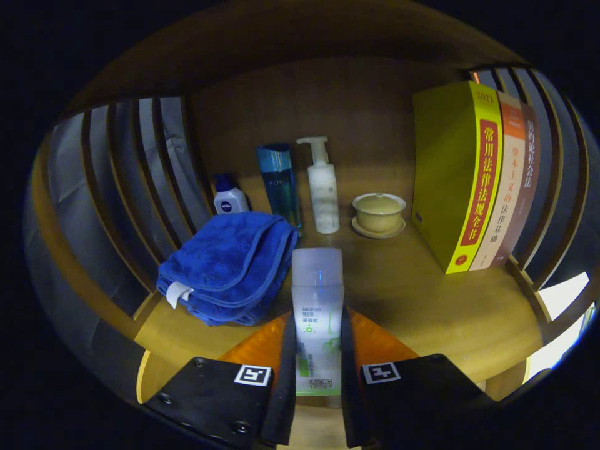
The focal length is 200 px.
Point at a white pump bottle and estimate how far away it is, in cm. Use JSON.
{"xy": [322, 188], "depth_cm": 31.2}
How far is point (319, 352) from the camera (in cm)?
10.9
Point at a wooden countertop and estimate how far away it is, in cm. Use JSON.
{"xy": [413, 294], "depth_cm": 21.8}
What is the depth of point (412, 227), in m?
0.343
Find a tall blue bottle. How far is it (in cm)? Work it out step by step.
Pixel: (279, 184)
Opposite edges: (265, 189), (295, 184)
Size in the image = sqrt((295 - 265)^2 + (189 - 184)^2) = 30 px
Real size ≈ 4.7 cm
Depth = focal length * real size / size in the image = 200 * 4.7 / 30 = 31.3 cm
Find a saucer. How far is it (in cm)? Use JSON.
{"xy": [379, 235], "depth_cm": 31.6}
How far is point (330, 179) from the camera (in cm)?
30.8
